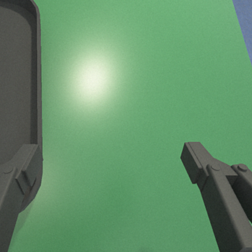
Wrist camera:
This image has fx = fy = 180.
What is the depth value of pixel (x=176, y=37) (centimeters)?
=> 29.8cm
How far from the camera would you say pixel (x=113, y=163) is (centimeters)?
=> 17.6cm
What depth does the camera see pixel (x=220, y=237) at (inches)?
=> 3.3in
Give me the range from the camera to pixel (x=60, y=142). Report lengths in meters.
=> 0.164m
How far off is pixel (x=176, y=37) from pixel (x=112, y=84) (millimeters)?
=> 163mm
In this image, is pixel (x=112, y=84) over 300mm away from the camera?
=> no
